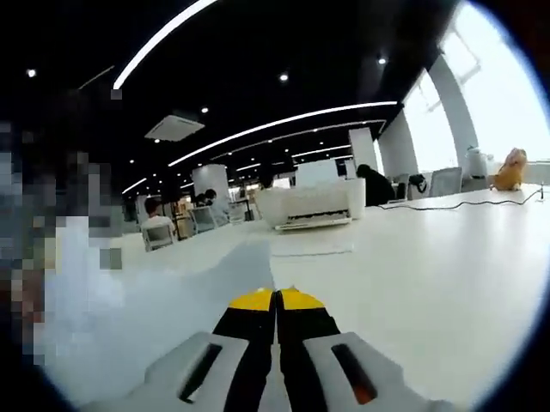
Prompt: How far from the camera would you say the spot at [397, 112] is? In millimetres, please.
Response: 3443 mm.

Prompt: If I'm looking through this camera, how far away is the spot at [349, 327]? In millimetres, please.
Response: 139 mm.

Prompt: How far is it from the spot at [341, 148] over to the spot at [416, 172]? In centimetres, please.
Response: 275.5 cm.

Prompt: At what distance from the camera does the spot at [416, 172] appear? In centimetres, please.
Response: 316.9 cm.

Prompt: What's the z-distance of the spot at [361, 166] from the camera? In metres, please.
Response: 2.564 m.

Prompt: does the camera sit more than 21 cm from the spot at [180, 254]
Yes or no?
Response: Yes.

